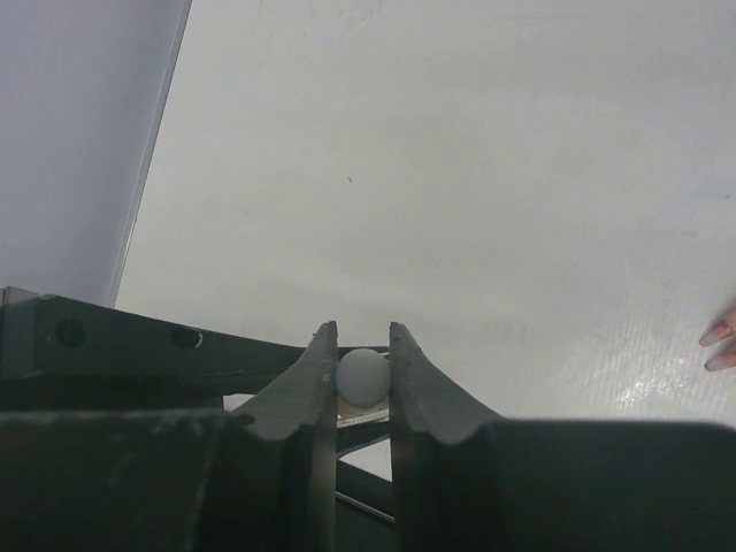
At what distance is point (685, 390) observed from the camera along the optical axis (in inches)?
13.08

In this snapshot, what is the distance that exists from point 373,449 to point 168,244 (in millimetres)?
347

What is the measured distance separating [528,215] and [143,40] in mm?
577

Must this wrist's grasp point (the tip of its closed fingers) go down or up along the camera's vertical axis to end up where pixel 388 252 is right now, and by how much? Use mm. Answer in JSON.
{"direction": "up", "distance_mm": 46}

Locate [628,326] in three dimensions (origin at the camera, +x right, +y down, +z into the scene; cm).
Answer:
(20.4, 3.5, 35.1)

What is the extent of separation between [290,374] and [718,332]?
35.1 centimetres

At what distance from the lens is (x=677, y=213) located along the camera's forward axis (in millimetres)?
345

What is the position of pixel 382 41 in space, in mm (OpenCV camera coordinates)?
(13, -248, 460)

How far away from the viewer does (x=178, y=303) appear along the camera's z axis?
53.3cm

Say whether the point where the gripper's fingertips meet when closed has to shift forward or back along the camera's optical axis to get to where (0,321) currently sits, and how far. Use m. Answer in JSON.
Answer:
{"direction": "back", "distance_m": 0.037}

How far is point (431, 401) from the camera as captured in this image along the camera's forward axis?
84 millimetres

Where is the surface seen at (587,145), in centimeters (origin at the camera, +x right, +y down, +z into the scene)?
(18.4, -11.5, 37.6)

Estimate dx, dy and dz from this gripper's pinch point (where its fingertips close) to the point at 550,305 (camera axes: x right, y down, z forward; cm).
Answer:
(15.3, 0.2, 22.5)

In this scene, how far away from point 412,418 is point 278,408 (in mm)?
24

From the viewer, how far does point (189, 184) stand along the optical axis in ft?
1.788

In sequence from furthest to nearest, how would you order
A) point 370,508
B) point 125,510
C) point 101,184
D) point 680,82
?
1. point 101,184
2. point 370,508
3. point 680,82
4. point 125,510

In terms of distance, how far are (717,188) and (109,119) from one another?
68.6 cm

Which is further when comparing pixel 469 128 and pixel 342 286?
pixel 342 286

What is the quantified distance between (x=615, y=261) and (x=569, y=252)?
35 mm

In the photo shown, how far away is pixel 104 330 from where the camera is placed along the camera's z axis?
0.398 feet

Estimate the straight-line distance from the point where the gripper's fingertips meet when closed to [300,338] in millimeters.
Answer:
324

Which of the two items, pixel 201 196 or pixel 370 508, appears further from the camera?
pixel 201 196

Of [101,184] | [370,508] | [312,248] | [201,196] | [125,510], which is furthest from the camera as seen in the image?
[101,184]

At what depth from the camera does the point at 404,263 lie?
0.427m

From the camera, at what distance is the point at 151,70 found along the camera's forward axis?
0.636m

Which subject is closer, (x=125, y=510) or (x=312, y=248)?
(x=125, y=510)

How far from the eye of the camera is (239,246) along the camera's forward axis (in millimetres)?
505
